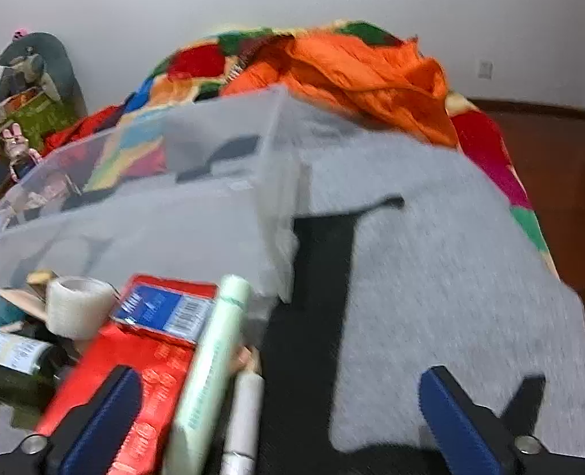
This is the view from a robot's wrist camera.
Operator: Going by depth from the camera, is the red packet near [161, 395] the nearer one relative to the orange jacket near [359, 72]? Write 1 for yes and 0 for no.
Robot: 1
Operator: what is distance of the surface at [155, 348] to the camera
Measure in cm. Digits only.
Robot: 15.1
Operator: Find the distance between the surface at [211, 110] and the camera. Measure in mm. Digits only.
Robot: 288
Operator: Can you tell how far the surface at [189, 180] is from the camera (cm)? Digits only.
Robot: 33.1
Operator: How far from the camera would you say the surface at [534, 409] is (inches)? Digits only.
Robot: 4.7
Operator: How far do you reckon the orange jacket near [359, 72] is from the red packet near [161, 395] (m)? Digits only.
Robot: 0.475
